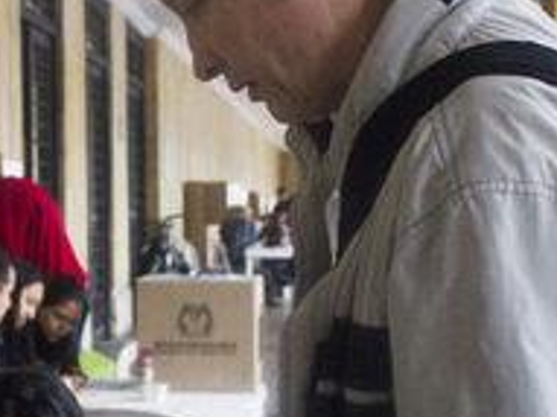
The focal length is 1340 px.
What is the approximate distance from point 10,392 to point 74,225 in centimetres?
788

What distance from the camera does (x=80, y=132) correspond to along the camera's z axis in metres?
10.3

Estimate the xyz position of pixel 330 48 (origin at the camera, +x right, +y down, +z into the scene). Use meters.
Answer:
(0.04, -0.12, 1.03)

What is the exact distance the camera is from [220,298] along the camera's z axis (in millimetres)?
4572

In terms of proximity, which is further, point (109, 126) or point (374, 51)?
point (109, 126)

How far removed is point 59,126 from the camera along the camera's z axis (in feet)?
31.9

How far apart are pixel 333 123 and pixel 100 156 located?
432 inches

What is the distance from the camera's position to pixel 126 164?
43.1 ft

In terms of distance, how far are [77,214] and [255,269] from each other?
350 centimetres

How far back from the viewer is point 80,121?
10.4 metres

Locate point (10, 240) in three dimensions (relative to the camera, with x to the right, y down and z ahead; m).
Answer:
(-1.12, 0.13, 5.58)

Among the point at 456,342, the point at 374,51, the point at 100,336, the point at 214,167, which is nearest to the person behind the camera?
the point at 456,342

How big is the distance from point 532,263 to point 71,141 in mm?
9332

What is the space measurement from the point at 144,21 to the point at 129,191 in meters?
2.16

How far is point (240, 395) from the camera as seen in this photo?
4.50m

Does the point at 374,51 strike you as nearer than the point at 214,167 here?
Yes

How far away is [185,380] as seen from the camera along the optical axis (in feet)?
14.9

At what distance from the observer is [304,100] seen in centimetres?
106

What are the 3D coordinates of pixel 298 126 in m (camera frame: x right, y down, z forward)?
(0.02, -0.07, 1.16)

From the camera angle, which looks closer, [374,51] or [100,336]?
[374,51]

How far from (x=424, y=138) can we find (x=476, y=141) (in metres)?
0.04

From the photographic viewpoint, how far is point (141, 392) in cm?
427

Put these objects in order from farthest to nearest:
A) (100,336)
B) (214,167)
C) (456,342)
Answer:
(214,167) → (100,336) → (456,342)
